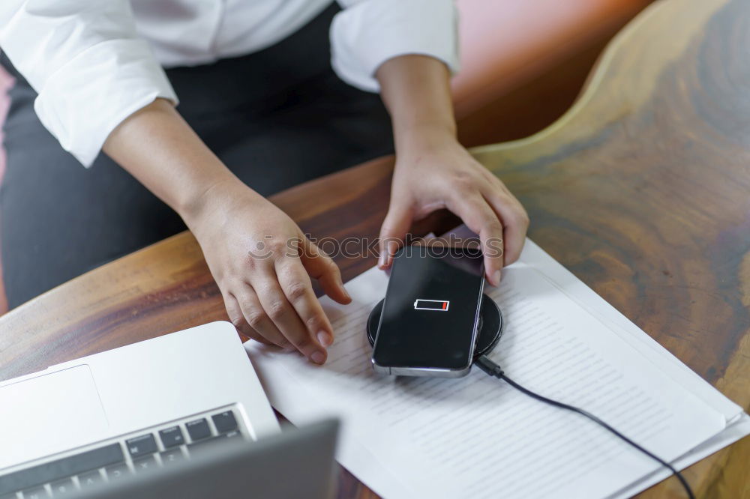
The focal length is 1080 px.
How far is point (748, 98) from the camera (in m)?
1.173
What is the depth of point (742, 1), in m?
1.332
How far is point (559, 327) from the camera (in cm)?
93.1
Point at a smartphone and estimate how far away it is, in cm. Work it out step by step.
Pixel: (430, 312)
Opposite edges: (409, 374), (451, 247)
Apparent size = √((451 − 409)² + (374 − 247)²) = 134 px
True size ≈ 11.5 cm
Depth = focal length × true size / apparent size = 1080 × 11.5 / 134 = 92.7 cm
